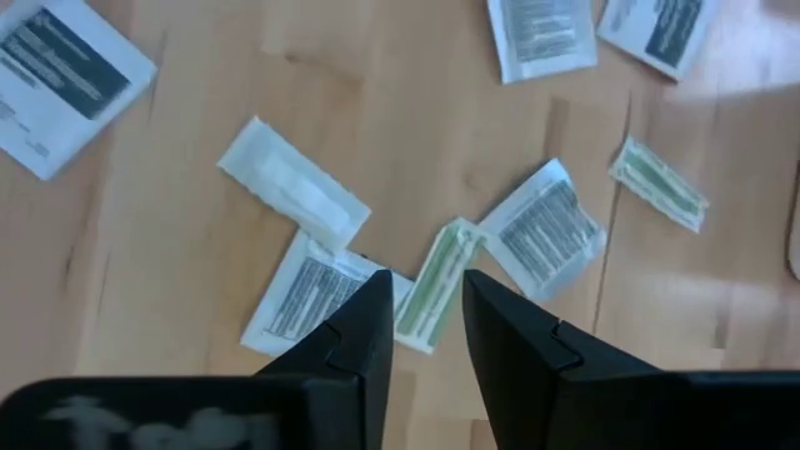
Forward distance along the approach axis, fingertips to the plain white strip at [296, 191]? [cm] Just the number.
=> 6.3
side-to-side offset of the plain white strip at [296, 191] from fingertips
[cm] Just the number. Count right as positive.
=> -5.1
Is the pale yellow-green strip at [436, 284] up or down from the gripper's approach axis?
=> down
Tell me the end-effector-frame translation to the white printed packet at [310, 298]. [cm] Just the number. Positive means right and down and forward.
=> [-4.6, 3.2, 5.0]
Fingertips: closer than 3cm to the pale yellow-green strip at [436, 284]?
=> no
